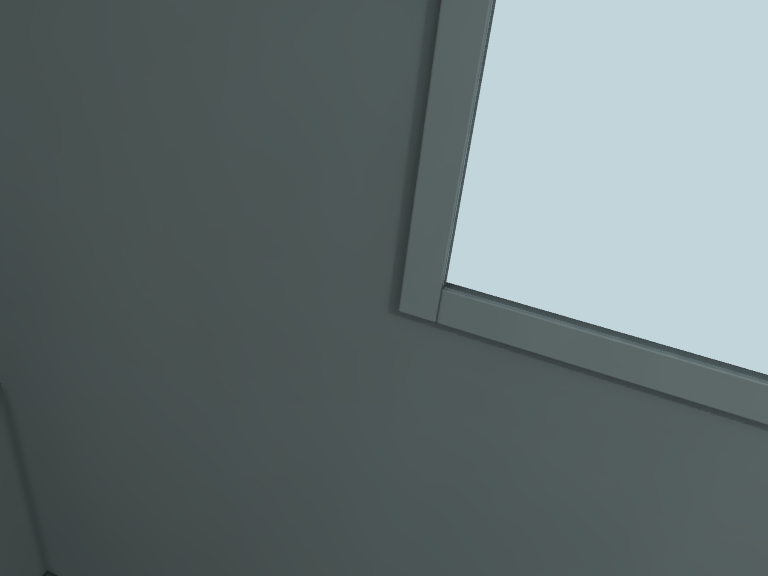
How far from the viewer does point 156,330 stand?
1057 millimetres

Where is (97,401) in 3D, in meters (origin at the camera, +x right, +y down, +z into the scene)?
(-0.518, 0.205, 1.205)

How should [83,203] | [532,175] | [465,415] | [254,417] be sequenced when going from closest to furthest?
[532,175], [465,415], [83,203], [254,417]

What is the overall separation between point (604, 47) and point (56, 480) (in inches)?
52.31

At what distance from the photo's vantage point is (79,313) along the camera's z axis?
3.645 ft

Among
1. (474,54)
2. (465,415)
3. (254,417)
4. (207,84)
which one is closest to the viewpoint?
(474,54)

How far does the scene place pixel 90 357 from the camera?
115.4cm

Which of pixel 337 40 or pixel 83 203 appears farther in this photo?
pixel 83 203

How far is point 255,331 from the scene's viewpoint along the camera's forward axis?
3.200ft

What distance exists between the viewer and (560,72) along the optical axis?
2.137ft

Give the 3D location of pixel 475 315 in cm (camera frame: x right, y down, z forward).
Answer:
(10.9, 3.3, 79.1)

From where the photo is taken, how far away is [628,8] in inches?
23.82

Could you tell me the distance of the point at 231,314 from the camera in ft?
3.210

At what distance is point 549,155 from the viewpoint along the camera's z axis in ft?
2.270

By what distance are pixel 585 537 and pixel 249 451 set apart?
1.771 feet

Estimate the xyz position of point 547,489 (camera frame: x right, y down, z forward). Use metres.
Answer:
(0.221, 0.273, 0.902)

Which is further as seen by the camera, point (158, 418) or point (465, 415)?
point (158, 418)

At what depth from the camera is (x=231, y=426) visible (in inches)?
43.07

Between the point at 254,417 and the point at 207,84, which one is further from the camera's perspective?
the point at 254,417

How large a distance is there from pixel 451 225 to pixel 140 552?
1.068 meters

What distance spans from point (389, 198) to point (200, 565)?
925mm

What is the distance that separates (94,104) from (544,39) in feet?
1.973

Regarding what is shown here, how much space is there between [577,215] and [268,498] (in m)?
0.738
